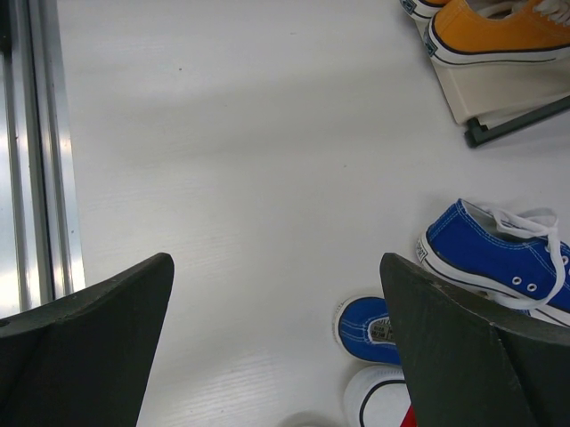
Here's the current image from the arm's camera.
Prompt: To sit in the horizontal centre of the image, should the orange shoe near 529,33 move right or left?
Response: left

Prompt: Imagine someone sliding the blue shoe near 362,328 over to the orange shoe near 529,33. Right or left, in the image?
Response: right

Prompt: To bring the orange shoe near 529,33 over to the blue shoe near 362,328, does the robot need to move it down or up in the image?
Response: down

